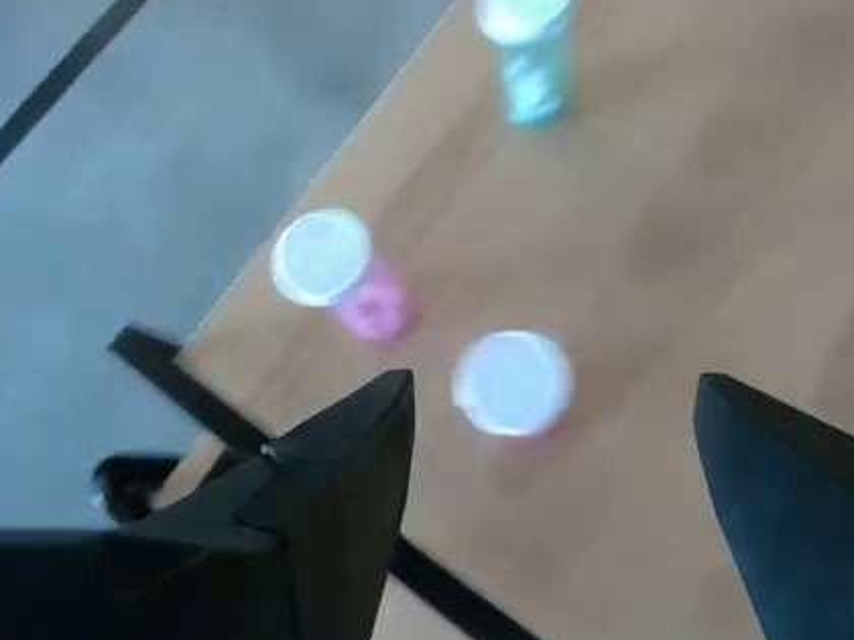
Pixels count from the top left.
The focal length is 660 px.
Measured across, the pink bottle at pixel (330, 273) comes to 0.9 inches.
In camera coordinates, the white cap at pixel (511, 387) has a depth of 6.5 inches.
